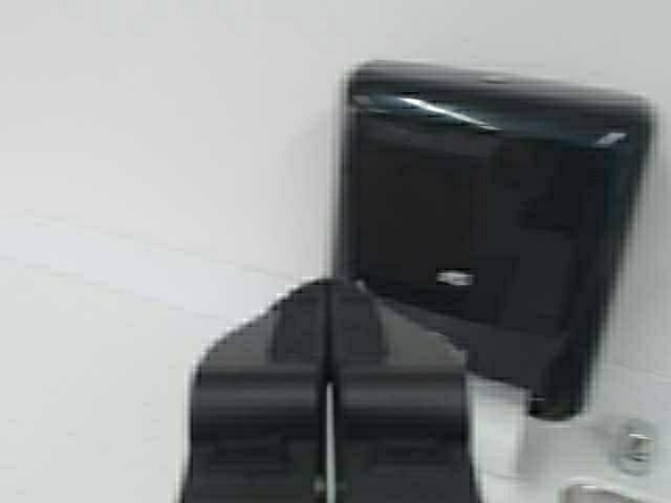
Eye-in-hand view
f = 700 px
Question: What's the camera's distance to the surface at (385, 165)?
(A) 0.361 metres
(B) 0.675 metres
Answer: (B)

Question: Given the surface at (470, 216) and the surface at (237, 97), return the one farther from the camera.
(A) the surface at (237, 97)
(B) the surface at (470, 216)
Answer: (A)

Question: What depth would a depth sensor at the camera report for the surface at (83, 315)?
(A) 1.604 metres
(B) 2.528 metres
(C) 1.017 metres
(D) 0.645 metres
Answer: (C)

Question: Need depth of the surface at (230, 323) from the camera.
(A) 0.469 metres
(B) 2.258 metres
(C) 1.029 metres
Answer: (C)

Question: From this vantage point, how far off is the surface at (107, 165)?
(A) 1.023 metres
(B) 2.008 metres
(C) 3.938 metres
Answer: (A)

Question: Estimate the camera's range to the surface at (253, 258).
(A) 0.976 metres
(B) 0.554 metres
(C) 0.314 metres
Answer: (A)

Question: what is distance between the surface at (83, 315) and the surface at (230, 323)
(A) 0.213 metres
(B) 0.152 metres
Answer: (A)

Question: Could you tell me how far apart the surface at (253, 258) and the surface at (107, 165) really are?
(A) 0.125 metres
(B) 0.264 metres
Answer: (B)

